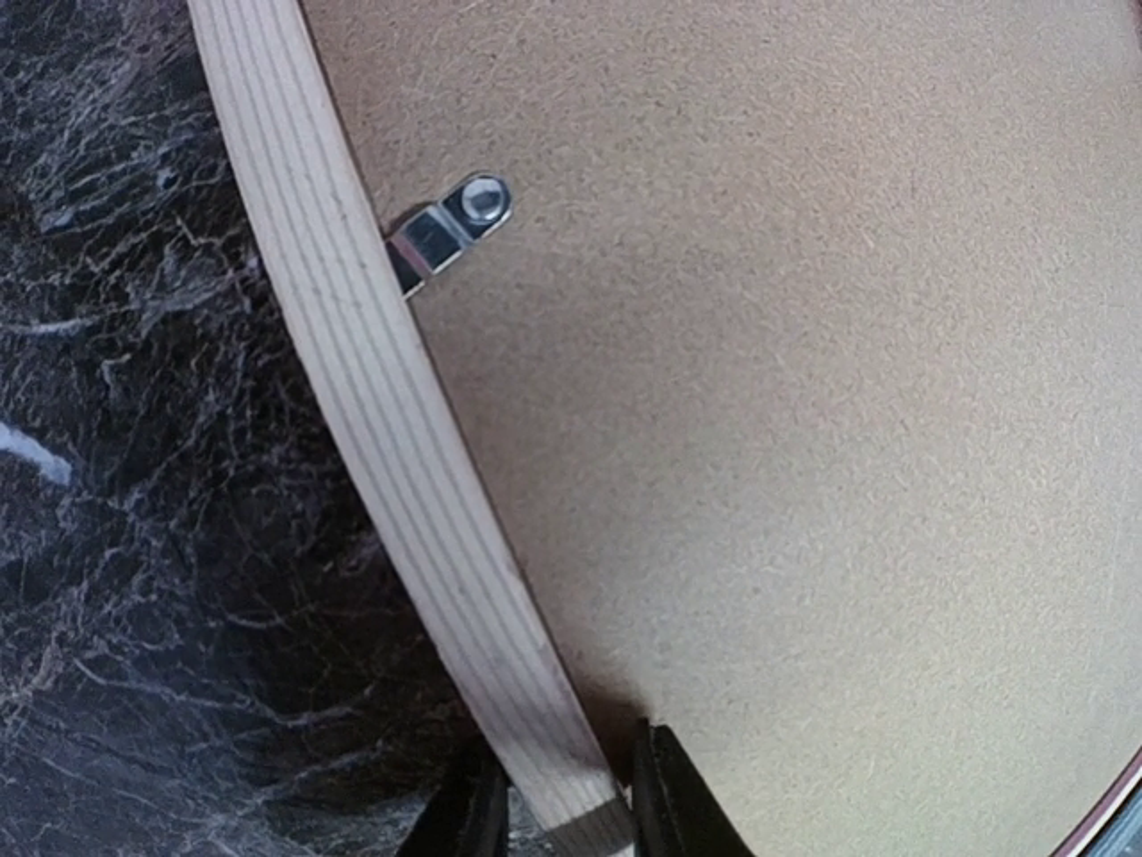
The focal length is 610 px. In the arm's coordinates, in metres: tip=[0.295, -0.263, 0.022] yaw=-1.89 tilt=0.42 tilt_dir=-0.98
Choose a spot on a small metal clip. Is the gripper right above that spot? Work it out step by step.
Small metal clip: at (434, 236)
Where the gripper would land: (570, 755)
Gap right in the picture ≈ -0.018 m
Gap up in the picture ≈ 0.084 m
Picture right, in the arm's axes = (cos(yaw), sin(yaw)) = (cos(-1.89), sin(-1.89)) = (-0.314, -0.949)
Picture up, in the arm's axes = (-sin(yaw), cos(yaw)) = (0.949, -0.314)
Move = gap right * picture right + gap up * picture up = -0.018 * (-0.314, -0.949) + 0.084 * (0.949, -0.314) = (0.085, -0.009) m
Target = tip + move = (0.295, -0.263) + (0.085, -0.009) = (0.380, -0.272) m
Length of the move = sqrt(0.085^2 + (-0.009)^2) = 0.085 m
Lined up (within 0.02 m)? 0.085 >= 0.02, so no
